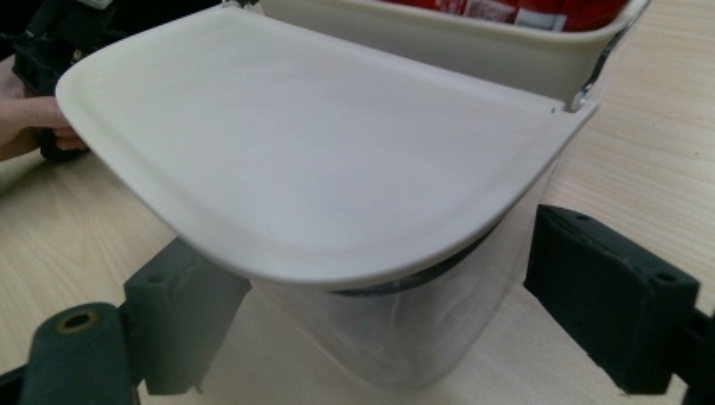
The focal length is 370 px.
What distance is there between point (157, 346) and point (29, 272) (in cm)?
26.7

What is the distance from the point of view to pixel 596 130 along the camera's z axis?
0.25m

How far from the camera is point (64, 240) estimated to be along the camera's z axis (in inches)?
10.40

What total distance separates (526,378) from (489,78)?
133 millimetres

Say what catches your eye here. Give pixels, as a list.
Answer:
- clear cup (397, 329)

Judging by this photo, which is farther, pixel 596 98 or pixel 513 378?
pixel 596 98

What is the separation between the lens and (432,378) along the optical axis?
0.539 feet

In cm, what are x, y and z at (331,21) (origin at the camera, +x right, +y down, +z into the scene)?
(-1.0, -7.0, 14.1)

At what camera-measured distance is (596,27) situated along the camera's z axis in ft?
0.30

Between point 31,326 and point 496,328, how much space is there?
0.27 meters

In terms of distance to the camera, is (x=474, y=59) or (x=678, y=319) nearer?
(x=678, y=319)

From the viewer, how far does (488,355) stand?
0.17 m

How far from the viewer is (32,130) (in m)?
0.29

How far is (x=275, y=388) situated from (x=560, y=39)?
0.593 ft

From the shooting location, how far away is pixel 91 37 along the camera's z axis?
0.866 feet

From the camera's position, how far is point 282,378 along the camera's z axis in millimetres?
179

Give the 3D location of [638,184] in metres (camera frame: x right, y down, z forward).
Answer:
(0.169, -0.010, 0.219)
